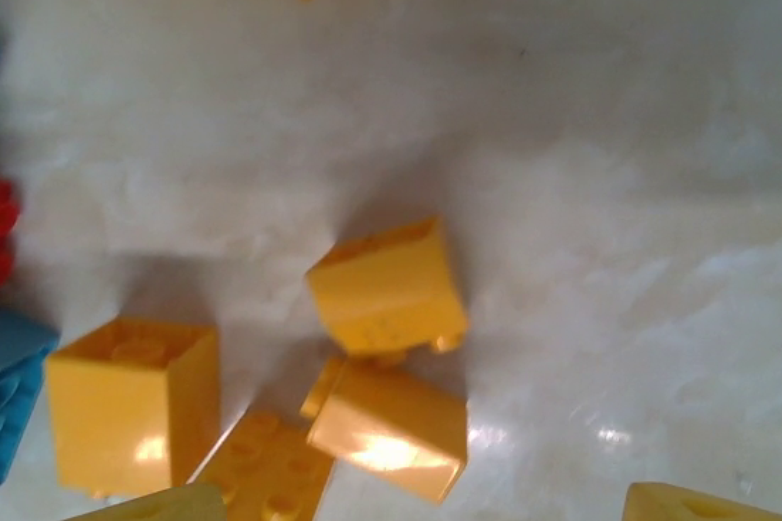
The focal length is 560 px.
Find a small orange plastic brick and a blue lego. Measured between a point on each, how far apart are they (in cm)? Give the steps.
Small orange plastic brick: pixel (383, 420), depth ≈ 13.7 cm
Blue lego: pixel (9, 347), depth ≈ 15.4 cm
Gap across the image ≈ 10.7 cm
Depth gap = 15.4 − 13.7 = 1.7 cm
Distance = √(gap across the image² + depth gap²) = √(10.7² + 1.7²) = 10.8 cm
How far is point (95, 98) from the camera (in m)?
0.15
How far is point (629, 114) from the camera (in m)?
0.14
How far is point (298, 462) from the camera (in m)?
0.15
